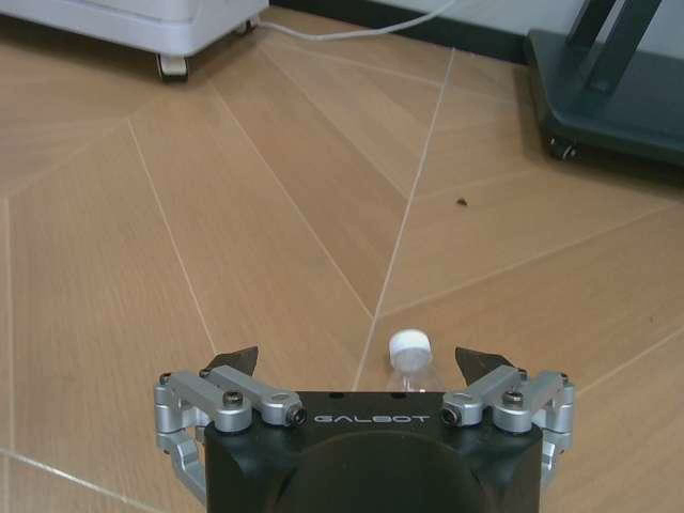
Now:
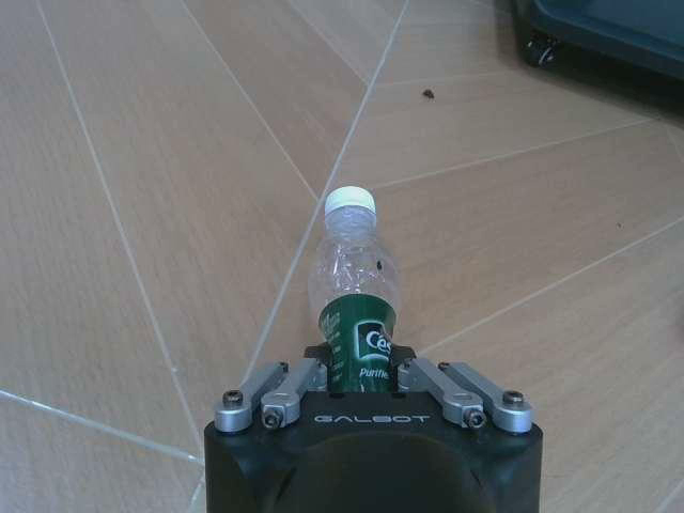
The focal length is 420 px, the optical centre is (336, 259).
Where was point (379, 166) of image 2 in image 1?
[423, 279]
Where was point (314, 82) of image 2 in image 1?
[362, 202]
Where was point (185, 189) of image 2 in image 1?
[264, 317]
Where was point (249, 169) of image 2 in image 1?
[314, 293]
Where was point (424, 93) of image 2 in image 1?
[458, 201]
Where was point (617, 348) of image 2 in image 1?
[656, 451]
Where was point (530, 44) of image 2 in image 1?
[553, 141]
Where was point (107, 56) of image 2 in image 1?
[194, 197]
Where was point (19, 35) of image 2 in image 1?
[130, 189]
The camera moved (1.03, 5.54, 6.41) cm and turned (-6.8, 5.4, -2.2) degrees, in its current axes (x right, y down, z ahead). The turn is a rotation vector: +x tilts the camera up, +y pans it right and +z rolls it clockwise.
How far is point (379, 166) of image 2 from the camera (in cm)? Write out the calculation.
Same point in image 1: (423, 279)
Lens distortion: small
With the camera's turn undone = (423, 279) rotated by (6.8, -5.4, 2.2) degrees = (383, 232)
Shift in y = 232 - 166 = 66 px
Pixels from centre = 232 - 259 = -27 px
Depth = (focal length * move down - pixels from centre * move ahead) / shift = (420 * 5.54 - (-27) * 6.41) / 66 = (2326.8 - (-173.07)) / 66 = 2499.87 / 66 = 37.9 cm
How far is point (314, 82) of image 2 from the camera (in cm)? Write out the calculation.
Same point in image 1: (362, 202)
Lens distortion: small
With the camera's turn undone = (362, 202) rotated by (6.8, -5.4, 2.2) degrees = (326, 151)
Shift in y = 151 - 82 = 69 px
Pixels from centre = 151 - 259 = -108 px
Depth = (focal length * move down - pixels from centre * move ahead) / shift = (420 * 5.54 - (-108) * 6.41) / 69 = (2326.8 - (-692.28)) / 69 = 3019.08 / 69 = 43.8 cm
